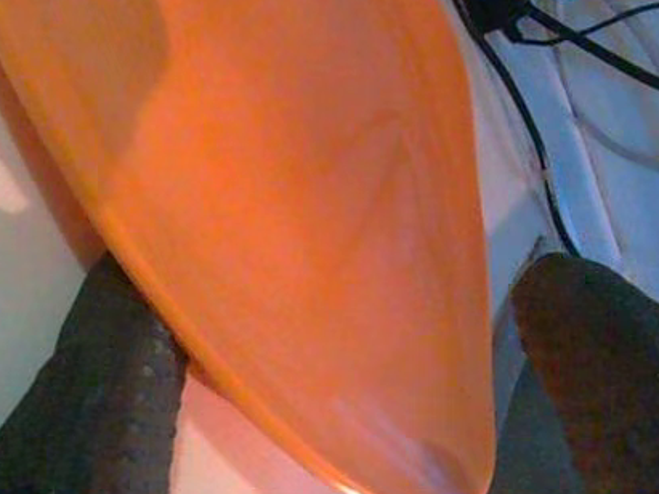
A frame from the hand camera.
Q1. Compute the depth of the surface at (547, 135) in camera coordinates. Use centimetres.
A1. Approx. 46.5 centimetres

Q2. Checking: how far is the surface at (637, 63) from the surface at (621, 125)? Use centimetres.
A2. Approx. 4.4 centimetres

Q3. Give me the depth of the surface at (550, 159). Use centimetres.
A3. Approx. 46.9 centimetres

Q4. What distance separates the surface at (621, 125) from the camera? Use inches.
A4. Approx. 17.9 inches

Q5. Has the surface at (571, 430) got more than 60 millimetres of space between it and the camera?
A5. Yes

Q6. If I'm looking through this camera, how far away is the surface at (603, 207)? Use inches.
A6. Approx. 18.7 inches

